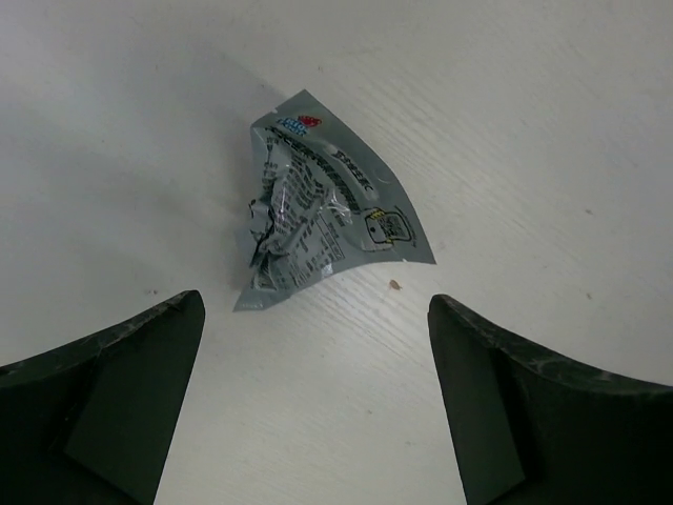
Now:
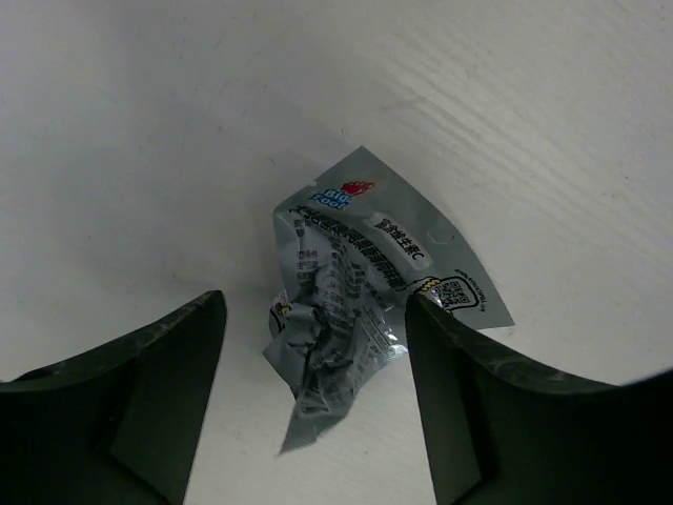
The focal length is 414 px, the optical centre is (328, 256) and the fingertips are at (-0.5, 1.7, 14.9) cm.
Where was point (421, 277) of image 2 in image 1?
[370, 206]
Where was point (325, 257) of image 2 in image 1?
[282, 170]
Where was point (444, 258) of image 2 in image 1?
[386, 194]
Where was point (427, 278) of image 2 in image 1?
[375, 208]
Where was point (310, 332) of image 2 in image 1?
[265, 225]
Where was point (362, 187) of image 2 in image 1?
[313, 122]
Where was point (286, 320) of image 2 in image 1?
[254, 212]
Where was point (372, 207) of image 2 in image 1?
[326, 139]
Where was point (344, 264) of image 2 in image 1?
[302, 180]
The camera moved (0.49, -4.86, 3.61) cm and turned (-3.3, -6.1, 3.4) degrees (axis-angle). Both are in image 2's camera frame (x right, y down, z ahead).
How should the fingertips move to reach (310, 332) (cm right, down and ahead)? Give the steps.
Match in image 1: (265, 225)
Lens distortion: small
Without the rotation = (265, 225) rotated by (3.3, 6.1, -3.4) degrees = (307, 204)
Parallax in y = 204 - 332 = -128 px
Pixels from centre = 204 - 256 = -52 px
Depth = (focal length * move down - pixels from centre * move ahead) / parallax = (414 * (-4.86) - (-52) * 3.61) / (-128) = (-2012.04 - (-187.72)) / (-128) = -1824.32 / (-128) = 14.3 cm
Right of the camera = (x - centre x) * depth / focal length = (310 - 328) * 14.3 / 414 = -0.6 cm
Down from the camera = (y - centre y) * depth / focal length = (332 - 256) * 14.3 / 414 = 2.6 cm
From the fingertips = (right, down, depth) - fingertips = (-0.6, 2.6, 14.3) - (-0.5, 1.7, 14.9) = (-0.1, 0.9, -0.6) cm
Would the fingertips close on that exact spot? yes
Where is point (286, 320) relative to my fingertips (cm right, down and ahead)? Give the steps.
Match in image 1: (254, 212)
Lens distortion: small
Without the rotation = (254, 212) rotated by (3.3, 6.1, -3.4) degrees = (295, 192)
Parallax in y = 192 - 320 = -128 px
Pixels from centre = 192 - 256 = -64 px
Depth = (focal length * move down - pixels from centre * move ahead) / parallax = (414 * (-4.86) - (-64) * 3.61) / (-128) = (-2012.04 - (-231.04)) / (-128) = -1781 / (-128) = 13.9 cm
Right of the camera = (x - centre x) * depth / focal length = (286 - 328) * 13.9 / 414 = -1.4 cm
Down from the camera = (y - centre y) * depth / focal length = (320 - 256) * 13.9 / 414 = 2.1 cm
From the fingertips = (right, down, depth) - fingertips = (-1.4, 2.1, 13.9) - (-0.5, 1.7, 14.9) = (-0.9, 0.4, -1.0) cm
Would the fingertips close on that exact spot? yes
